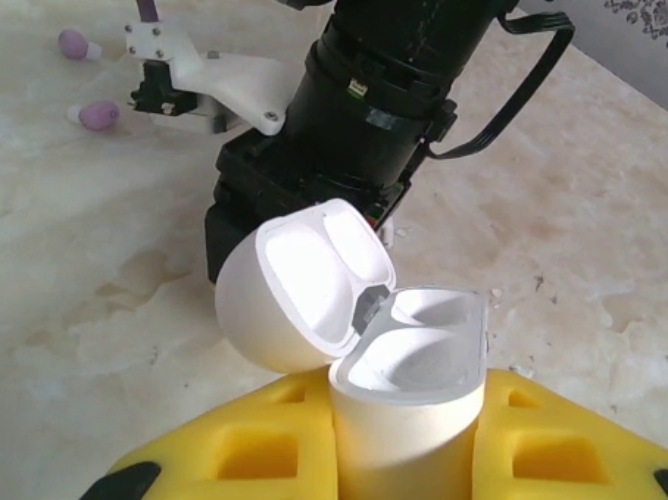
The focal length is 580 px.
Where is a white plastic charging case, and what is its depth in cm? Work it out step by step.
Position in the image: (309, 299)
Endpoints: (227, 259), (486, 343)
Apparent size = √((486 - 227)² + (343 - 259)²) = 272 px
Actual size ≈ 3.9 cm
Distance = focal length · actual size / apparent size = 580 · 3.9 / 272 = 8.3 cm
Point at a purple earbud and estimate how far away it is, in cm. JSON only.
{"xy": [74, 44], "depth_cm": 38.1}
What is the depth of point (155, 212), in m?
0.325
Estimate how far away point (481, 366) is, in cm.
7.8
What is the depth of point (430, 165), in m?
0.442
